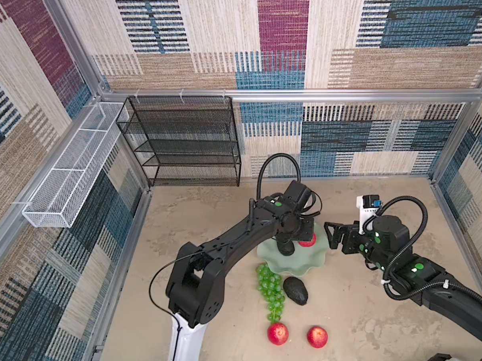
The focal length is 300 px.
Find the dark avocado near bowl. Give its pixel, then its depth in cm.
(294, 287), 88.5 cm
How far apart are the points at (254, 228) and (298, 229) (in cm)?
21.1
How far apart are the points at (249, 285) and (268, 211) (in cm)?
37.4
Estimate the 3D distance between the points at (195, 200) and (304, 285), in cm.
55.0
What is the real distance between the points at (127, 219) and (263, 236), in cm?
73.2
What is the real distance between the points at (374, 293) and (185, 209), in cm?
73.5
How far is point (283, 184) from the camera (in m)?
1.214
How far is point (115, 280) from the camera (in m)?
1.016
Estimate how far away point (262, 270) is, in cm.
91.2
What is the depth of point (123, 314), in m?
0.900
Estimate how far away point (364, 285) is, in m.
0.940
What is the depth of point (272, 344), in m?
0.810
